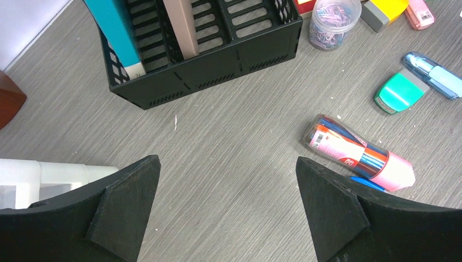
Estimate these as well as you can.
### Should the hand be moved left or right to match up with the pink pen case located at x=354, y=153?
Right.

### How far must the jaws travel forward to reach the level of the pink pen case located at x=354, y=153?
7.8 centimetres.

